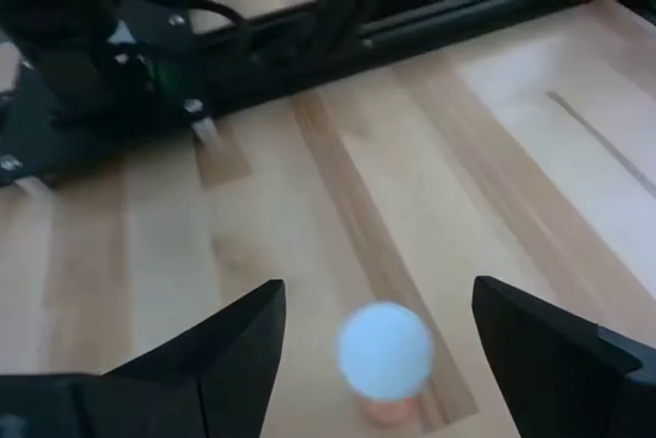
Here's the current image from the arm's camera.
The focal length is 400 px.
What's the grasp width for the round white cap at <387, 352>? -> 2.6 centimeters.
